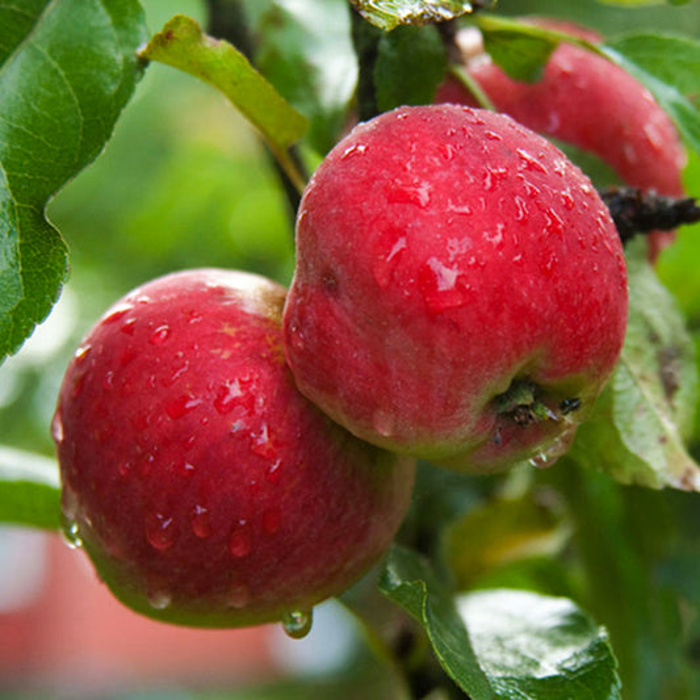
Measure the green leaf at pixel (227,79) to the water droplet on apple at pixel (554,448), straight line. Report lengths in cm. Leave out the unit.
10
Is the green leaf at pixel (227,79) farther from the camera than the ripe apple at pixel (455,289), or is it the other way around?
green leaf
At what distance from the camera does the apple calyx at pixel (531,405) appear in cm? Leave out the unit.
27
The water droplet on apple at pixel (554,448) — depth in cm? Leave out the unit.
29
